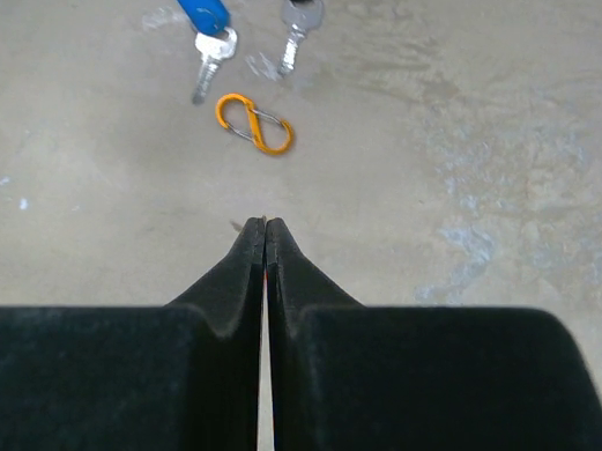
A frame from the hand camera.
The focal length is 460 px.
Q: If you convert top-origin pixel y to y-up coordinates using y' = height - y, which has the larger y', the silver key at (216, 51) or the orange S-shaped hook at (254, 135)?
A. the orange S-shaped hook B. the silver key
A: B
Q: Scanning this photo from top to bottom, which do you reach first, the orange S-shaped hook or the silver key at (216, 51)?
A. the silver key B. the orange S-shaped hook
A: A
